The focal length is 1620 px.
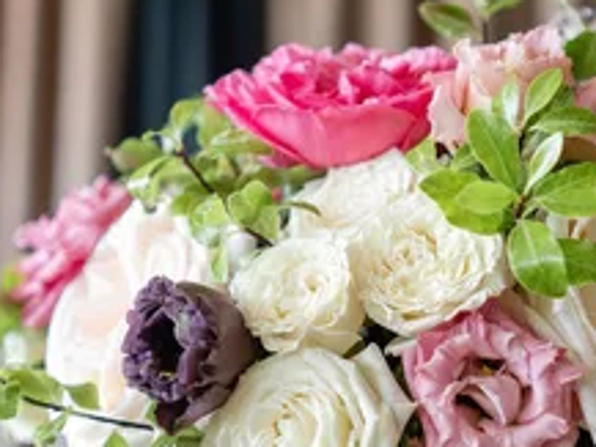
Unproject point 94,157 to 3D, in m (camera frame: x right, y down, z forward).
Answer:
(-0.48, -0.16, 3.92)

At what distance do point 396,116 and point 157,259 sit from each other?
5.8 inches

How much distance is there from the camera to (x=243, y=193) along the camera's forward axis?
809mm

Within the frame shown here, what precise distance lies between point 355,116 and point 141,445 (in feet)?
0.65

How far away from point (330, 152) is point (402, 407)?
15 centimetres

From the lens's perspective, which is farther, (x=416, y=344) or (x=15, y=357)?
(x=15, y=357)

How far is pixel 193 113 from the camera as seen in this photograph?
884 mm

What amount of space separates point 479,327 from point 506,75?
0.42 ft

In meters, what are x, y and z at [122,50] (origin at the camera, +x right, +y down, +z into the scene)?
(-0.43, -0.43, 4.04)

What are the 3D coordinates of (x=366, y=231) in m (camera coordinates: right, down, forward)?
(0.03, 0.00, 0.78)

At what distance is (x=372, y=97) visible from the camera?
823mm

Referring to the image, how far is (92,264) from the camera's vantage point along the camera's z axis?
902 mm

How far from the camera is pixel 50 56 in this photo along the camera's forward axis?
13.5 feet

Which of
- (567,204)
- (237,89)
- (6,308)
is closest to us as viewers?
(567,204)

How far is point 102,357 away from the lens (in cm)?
85

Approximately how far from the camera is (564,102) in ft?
2.50

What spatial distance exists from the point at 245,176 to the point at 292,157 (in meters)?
0.04

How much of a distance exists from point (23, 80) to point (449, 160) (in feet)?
11.0

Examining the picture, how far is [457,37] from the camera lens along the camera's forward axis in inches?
36.2

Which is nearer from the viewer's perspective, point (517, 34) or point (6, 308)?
point (517, 34)

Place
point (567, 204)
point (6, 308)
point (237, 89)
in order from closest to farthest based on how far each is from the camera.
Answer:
point (567, 204), point (237, 89), point (6, 308)

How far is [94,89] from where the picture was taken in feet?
13.0

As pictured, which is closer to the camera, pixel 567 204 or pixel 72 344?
pixel 567 204
